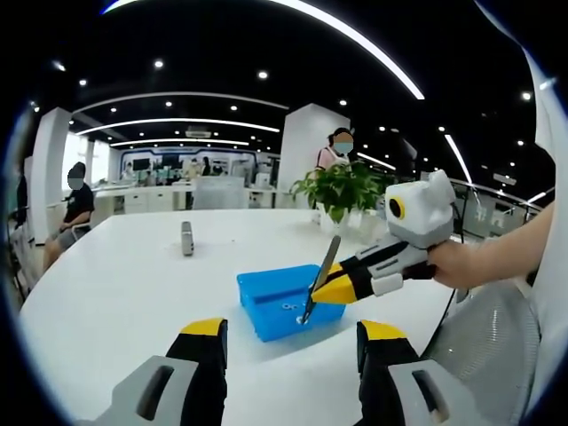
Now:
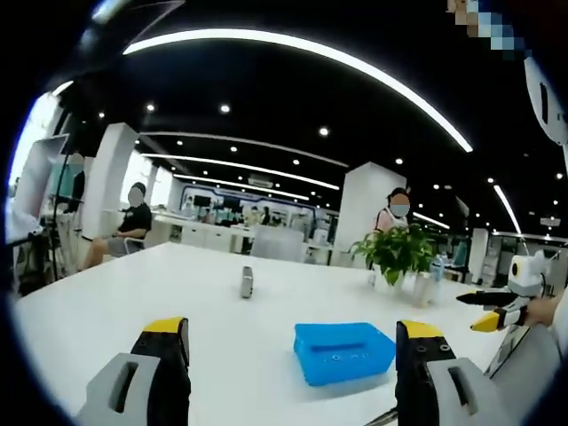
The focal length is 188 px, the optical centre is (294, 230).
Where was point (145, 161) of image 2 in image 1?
[81, 139]
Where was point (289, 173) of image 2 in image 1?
[228, 120]
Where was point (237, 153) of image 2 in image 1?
[172, 107]
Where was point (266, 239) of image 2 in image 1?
[208, 190]
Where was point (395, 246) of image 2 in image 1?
[338, 183]
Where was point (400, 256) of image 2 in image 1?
[344, 194]
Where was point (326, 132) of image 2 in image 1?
[264, 76]
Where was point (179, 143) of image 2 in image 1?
[113, 110]
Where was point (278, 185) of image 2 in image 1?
[216, 133]
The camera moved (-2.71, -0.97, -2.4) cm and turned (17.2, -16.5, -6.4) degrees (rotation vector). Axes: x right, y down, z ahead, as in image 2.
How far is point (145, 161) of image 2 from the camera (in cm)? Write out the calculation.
Match in image 1: (81, 139)
Lens distortion: too large to triangulate
Depth: about 379.5 cm
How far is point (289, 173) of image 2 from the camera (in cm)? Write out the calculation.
Match in image 1: (228, 120)
Lens distortion: too large to triangulate
Depth: about 487.5 cm
